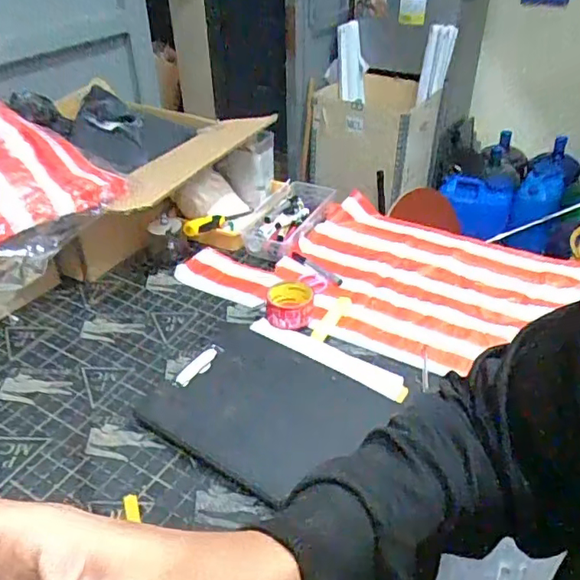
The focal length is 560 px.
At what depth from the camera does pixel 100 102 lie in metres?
1.26

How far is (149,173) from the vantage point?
1.09m

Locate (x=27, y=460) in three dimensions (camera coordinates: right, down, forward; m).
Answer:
(-0.372, 0.241, 0.786)

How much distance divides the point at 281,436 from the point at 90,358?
37.4cm

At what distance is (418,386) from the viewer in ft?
2.88

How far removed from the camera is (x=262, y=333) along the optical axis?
38.23 inches

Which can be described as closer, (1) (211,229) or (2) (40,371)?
(2) (40,371)

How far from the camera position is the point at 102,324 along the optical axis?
1022 mm

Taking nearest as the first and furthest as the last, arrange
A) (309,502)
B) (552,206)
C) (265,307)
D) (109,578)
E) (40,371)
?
(109,578)
(309,502)
(40,371)
(265,307)
(552,206)

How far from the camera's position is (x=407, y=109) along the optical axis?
2.50m

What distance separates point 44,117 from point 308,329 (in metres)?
0.78

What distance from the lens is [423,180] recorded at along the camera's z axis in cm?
241.0

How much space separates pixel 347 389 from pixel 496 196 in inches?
78.55

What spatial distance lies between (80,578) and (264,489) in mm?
571

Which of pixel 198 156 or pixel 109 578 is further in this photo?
pixel 198 156

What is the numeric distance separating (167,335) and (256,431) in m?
0.28

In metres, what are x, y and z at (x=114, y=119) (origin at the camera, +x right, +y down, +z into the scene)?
(-0.394, -0.382, 1.247)

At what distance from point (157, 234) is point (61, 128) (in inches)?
14.42

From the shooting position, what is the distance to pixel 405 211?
244.4 centimetres

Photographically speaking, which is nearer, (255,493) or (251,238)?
(255,493)

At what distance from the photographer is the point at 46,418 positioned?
33.24 inches

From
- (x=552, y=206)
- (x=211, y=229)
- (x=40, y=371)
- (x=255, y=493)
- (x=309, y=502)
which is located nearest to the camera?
(x=309, y=502)

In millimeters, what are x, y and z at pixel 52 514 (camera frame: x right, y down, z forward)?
(-86, 81, 201)
